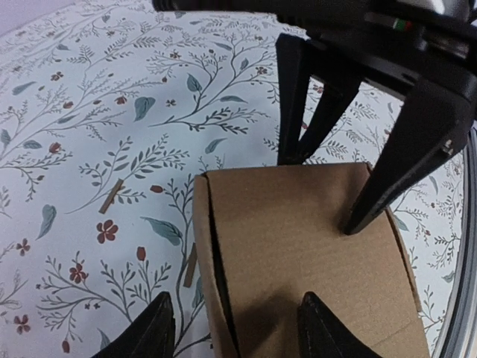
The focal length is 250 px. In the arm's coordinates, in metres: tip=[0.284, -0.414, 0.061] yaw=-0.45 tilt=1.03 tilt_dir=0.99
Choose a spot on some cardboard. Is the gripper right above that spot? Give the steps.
Cardboard: pixel (272, 245)
Spot straight below the gripper: (237, 306)
Error right in the picture ≈ 0.015 m
Error up in the picture ≈ 0.026 m
Picture right, in the arm's axes = (cos(yaw), sin(yaw)) = (cos(-0.45), sin(-0.45)) = (0.900, -0.435)
Picture up, in the arm's axes = (-sin(yaw), cos(yaw)) = (0.435, 0.900)
Move = error right × picture right + error up × picture up = 0.015 × (0.900, -0.435) + 0.026 × (0.435, 0.900) = (0.025, 0.017) m
New position = tip + move = (0.284, -0.414) + (0.025, 0.017) = (0.309, -0.397) m
Length of the move = √(0.025² + 0.017²) = 0.030 m
Lined up (within 0.02 m)? 0.030 ≥ 0.02, so no
